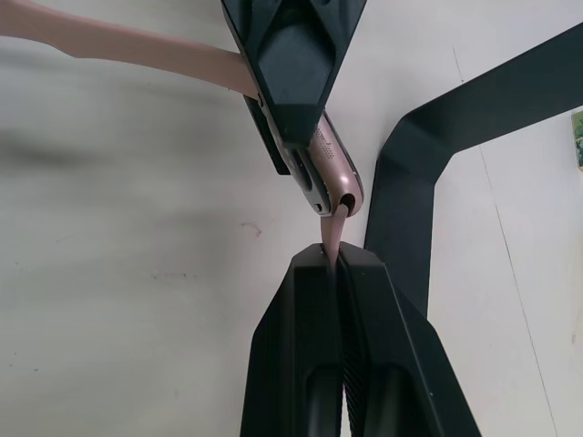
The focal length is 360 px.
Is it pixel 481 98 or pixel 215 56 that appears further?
pixel 481 98

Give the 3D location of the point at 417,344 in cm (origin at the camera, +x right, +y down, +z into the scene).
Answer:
(2.2, 2.1, 6.2)

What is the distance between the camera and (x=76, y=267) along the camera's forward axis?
13.0 cm

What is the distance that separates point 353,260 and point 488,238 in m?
0.244

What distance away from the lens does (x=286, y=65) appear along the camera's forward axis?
2.56 inches

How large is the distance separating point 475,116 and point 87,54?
0.190m

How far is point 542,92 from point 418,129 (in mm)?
66

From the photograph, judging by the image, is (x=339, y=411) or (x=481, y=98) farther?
(x=481, y=98)

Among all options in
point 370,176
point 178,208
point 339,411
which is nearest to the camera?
point 339,411

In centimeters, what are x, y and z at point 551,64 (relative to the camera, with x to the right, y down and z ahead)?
(11.4, -7.0, 15.7)

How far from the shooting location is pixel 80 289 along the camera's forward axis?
129mm

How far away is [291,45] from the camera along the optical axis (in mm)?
64

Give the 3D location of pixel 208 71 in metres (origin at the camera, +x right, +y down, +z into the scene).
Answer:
(-0.018, -0.031, 0.074)

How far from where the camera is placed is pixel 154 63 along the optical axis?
0.078 meters

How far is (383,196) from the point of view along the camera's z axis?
217 mm

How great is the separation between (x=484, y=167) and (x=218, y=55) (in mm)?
277

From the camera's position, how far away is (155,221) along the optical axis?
14.7 cm

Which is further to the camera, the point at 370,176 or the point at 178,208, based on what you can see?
the point at 370,176

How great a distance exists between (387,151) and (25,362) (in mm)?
203

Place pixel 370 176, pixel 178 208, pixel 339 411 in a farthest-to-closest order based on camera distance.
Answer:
pixel 370 176
pixel 178 208
pixel 339 411

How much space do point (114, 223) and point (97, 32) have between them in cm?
8.0

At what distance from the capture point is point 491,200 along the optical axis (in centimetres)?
28.8

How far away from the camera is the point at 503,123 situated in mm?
195
